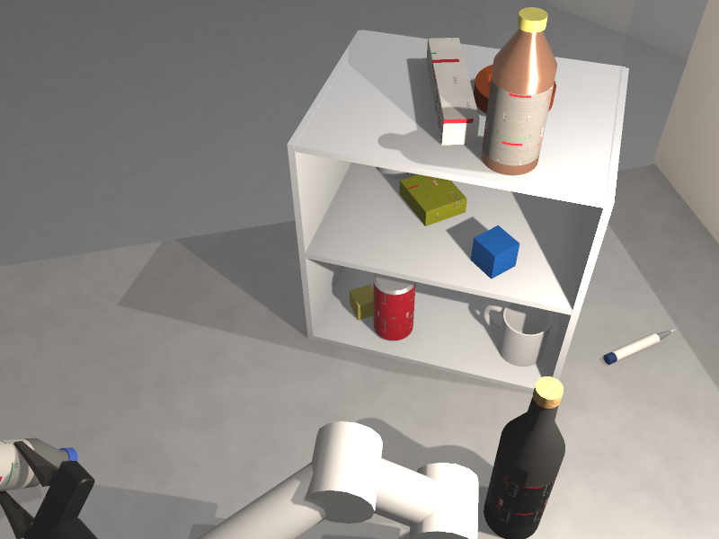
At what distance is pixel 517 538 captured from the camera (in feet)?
3.186

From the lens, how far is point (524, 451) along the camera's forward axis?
836 mm

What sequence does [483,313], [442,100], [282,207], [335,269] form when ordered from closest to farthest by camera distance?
[442,100] → [483,313] → [335,269] → [282,207]

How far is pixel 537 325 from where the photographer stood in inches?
46.34

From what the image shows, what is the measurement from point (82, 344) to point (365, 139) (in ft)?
2.031

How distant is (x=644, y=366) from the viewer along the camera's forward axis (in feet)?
3.829

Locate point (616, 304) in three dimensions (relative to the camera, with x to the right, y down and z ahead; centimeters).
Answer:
(44.3, 6.0, 125.9)

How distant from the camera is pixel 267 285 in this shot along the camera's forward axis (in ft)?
4.272

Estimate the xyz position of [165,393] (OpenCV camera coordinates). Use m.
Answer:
(-0.303, 0.195, 1.146)

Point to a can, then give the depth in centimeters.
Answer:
(393, 306), 113.2 centimeters

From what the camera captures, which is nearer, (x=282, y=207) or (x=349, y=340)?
(x=349, y=340)

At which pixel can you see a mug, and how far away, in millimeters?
(517, 342), 1122 millimeters

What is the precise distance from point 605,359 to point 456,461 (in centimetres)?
30.8

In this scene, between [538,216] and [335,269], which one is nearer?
[538,216]

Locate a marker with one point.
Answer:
(635, 347)

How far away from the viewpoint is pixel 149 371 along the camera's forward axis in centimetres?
117.7

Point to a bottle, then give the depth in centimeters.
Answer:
(519, 97), 80.2 centimeters

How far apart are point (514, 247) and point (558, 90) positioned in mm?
224

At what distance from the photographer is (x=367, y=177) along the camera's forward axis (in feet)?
3.891

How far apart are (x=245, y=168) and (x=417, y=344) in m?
1.684

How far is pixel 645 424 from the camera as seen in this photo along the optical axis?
1.095 m
